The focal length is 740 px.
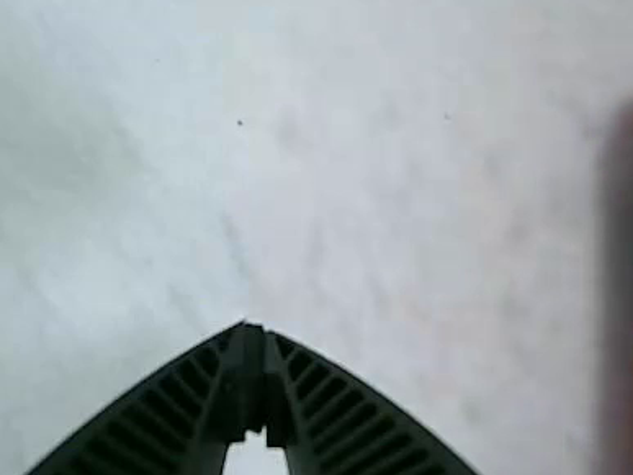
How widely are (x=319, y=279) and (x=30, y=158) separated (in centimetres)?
7.0

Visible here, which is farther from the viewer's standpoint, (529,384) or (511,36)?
(529,384)

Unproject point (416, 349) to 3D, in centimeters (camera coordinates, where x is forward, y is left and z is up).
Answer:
(18.2, -2.5, -2.8)

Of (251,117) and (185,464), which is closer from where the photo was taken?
(185,464)

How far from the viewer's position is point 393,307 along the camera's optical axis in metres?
0.178

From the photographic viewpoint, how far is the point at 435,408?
189 mm

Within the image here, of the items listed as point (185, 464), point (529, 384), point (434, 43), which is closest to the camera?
point (185, 464)

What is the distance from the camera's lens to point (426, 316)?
0.179m

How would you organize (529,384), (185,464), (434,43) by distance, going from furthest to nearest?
(529,384) → (434,43) → (185,464)

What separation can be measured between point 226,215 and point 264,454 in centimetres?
6.8

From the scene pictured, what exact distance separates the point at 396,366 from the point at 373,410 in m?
0.078

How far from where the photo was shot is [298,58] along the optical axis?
0.505 ft

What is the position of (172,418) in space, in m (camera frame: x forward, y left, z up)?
(0.106, 0.021, -0.026)

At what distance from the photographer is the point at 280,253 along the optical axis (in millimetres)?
171

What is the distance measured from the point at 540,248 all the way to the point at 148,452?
0.108 meters

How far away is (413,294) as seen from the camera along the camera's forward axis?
176 millimetres

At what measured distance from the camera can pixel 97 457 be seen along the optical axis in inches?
3.74

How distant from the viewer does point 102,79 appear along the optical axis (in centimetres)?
15.5

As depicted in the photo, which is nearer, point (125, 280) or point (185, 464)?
point (185, 464)

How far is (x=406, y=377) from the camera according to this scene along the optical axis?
18.6cm

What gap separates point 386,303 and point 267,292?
0.029 m

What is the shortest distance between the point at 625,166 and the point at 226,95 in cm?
8.9

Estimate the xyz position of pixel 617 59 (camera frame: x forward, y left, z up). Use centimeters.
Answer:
(15.6, -6.3, 3.7)
